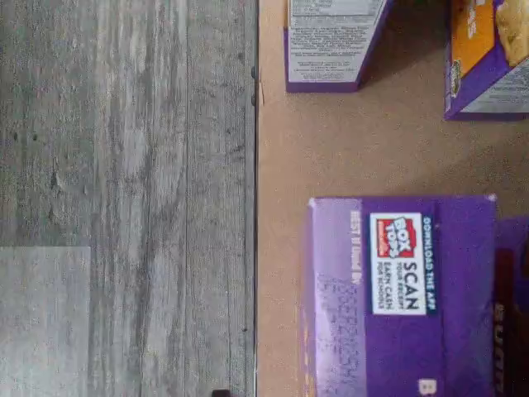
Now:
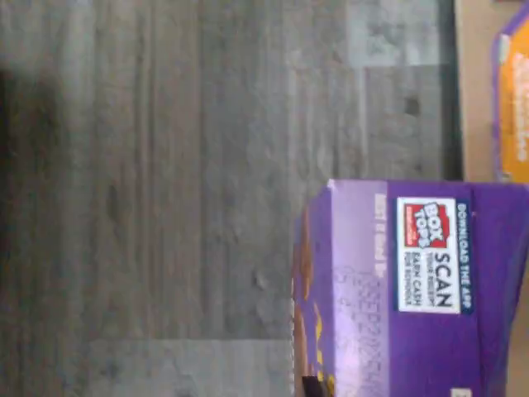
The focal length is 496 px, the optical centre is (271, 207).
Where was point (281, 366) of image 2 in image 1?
[79, 275]
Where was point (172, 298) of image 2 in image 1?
out of view
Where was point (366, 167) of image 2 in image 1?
[182, 57]
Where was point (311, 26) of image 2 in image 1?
out of view
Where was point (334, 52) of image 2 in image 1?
out of view
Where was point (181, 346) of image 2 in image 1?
out of view
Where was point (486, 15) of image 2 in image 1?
out of view
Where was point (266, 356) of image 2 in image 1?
[63, 264]
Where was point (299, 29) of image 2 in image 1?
out of view
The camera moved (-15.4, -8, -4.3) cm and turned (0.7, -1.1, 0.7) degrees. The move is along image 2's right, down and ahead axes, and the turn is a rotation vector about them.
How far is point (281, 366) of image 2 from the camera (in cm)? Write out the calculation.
Same point in image 1: (79, 275)
Lens distortion: small
With the camera's turn undone = (79, 275) rotated by (-0.7, 1.1, -0.7) degrees = (90, 283)
Disparity in x = 90 - 281 = -191 px
Pixels from centre = 90 - 271 = -181 px
Depth = (focal length * move right - pixels from centre * move ahead) / disparity = (496 * (-15.4) - (-181) * (-4.3)) / (-191) = (-7638.4 - 778.3) / (-191) = -8416.7 / (-191) = 44.1 cm
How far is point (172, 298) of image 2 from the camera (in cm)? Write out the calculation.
Same point in image 1: out of view, so can't triangulate
Depth ~ 45.6 cm
